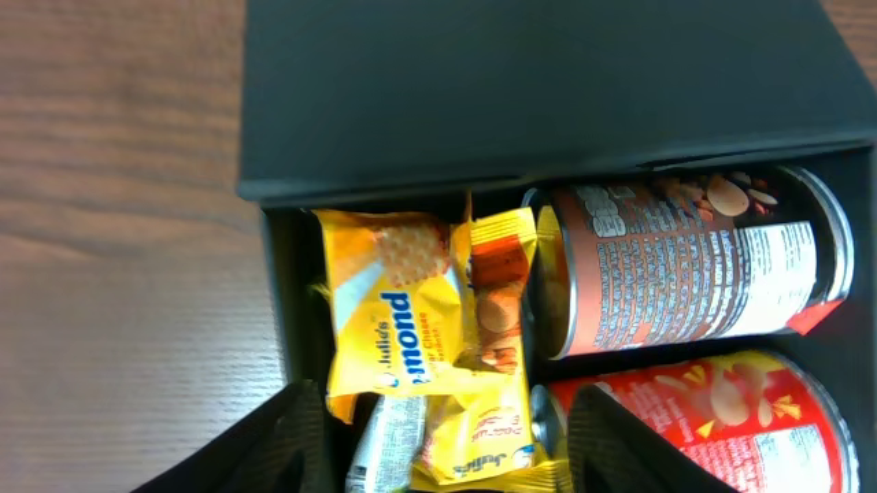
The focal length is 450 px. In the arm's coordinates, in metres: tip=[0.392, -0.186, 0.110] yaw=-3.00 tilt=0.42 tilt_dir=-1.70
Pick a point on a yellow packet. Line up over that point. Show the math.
Yellow packet: pixel (398, 254)
Going straight down, the gripper lands at: (421, 348)
Gap right in the image ~ -0.008 m
Gap up in the image ~ 0.029 m
Image right, in the arm's axes = (cos(yaw), sin(yaw)) = (cos(-3.00), sin(-3.00)) = (-0.990, -0.141)
Image up, in the arm's axes = (-sin(yaw), cos(yaw)) = (0.141, -0.990)
Move = gap right * image right + gap up * image up = -0.008 * (-0.990, -0.141) + 0.029 * (0.141, -0.990) = (0.012, -0.028) m
Target = tip + move = (0.392, -0.186) + (0.012, -0.028) = (0.404, -0.214) m
Length of the move = sqrt(0.012**2 + (-0.028)**2) = 0.030 m
Lined up to begin with (within 0.02 m)? 0.030 >= 0.02, so no
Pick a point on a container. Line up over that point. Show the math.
Container: pixel (695, 255)
Going straight down, the gripper lands at: (421, 348)
Gap right in the image ~ 0.090 m
Gap up in the image ~ 0.029 m
Image right, in the arm's axes = (cos(yaw), sin(yaw)) = (cos(-3.00), sin(-3.00)) = (-0.990, -0.141)
Image up, in the arm's axes = (-sin(yaw), cos(yaw)) = (0.141, -0.990)
Move = gap right * image right + gap up * image up = 0.090 * (-0.990, -0.141) + 0.029 * (0.141, -0.990) = (-0.085, -0.041) m
Target = tip + move = (0.392, -0.186) + (-0.085, -0.041) = (0.307, -0.227) m
Length of the move = sqrt((-0.085)**2 + (-0.041)**2) = 0.094 m
Lined up to begin with (within 0.02 m)? 0.094 >= 0.02, so no
